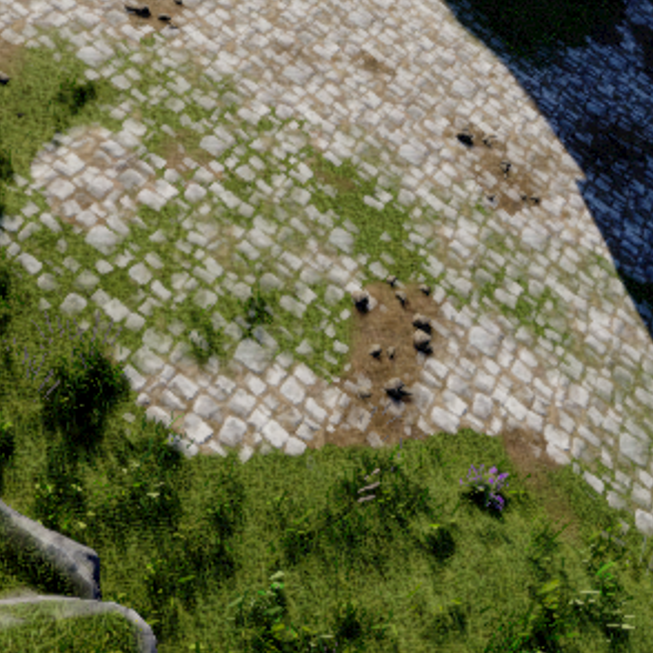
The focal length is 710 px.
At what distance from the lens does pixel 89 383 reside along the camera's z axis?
370 inches

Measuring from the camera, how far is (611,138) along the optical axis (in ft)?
53.5

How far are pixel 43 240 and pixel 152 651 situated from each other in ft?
18.0

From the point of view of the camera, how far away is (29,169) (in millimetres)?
10308

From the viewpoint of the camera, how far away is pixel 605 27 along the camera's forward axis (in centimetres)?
1927

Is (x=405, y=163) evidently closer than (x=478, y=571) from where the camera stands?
No

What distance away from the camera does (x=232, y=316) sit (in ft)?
34.3

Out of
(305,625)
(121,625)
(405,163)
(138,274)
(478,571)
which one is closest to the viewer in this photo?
(121,625)

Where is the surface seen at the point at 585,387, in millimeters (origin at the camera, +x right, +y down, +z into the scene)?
(4153, 860, 12165)

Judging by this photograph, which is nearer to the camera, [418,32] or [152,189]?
[152,189]

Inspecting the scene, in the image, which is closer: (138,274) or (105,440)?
(105,440)

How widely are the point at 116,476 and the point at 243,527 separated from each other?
5.45ft

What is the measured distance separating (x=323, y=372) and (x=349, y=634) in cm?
328

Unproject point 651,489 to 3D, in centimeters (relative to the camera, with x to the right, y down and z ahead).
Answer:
(486, 231, 1165)

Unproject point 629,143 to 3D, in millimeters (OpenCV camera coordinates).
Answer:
(6981, -4348, 16391)

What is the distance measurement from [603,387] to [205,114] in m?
8.15

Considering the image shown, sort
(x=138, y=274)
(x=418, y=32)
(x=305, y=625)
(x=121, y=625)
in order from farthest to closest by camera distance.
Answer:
(x=418, y=32), (x=138, y=274), (x=305, y=625), (x=121, y=625)

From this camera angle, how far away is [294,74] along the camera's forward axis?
13400mm

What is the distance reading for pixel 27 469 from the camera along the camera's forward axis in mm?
8573

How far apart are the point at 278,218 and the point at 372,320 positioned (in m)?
2.26

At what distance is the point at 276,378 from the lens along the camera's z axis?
10.3 m

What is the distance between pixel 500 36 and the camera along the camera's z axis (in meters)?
17.1

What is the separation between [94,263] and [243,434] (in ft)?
10.5
